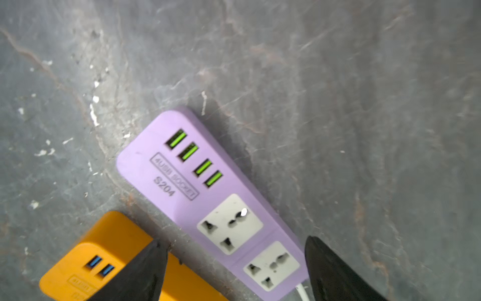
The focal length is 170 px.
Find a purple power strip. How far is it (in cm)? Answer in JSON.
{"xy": [182, 169], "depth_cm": 10.3}
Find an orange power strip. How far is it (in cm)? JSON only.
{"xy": [99, 262], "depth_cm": 10.9}
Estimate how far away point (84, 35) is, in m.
0.10
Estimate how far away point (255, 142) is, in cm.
13.4
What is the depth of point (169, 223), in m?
0.14
